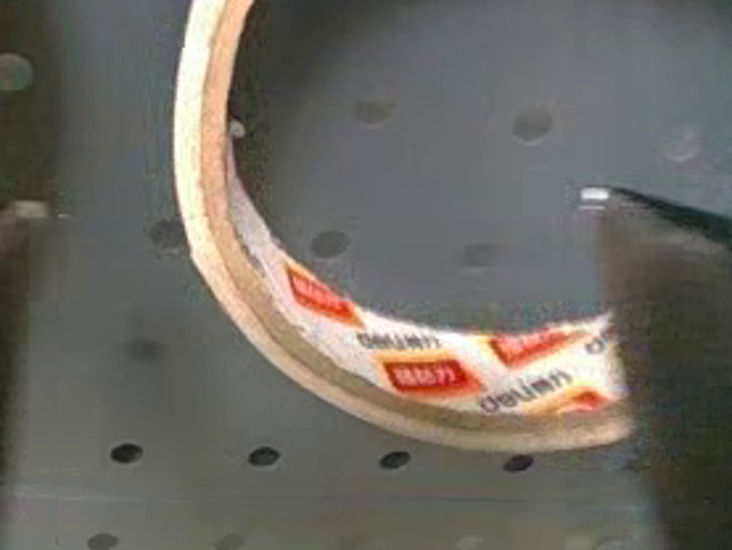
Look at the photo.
Input: What's the depth of the point at (381, 329) in this frame?
Output: About 154 mm.
Input: Guess how far the whitish tape located at (577, 70) is from the lens.
Output: About 140 mm.
Input: Could you work out the distance between the whitish tape located at (577, 70) and the point at (545, 419)?
Output: About 48 mm.
Input: What is the depth value of the point at (347, 374)?
Output: About 138 mm.
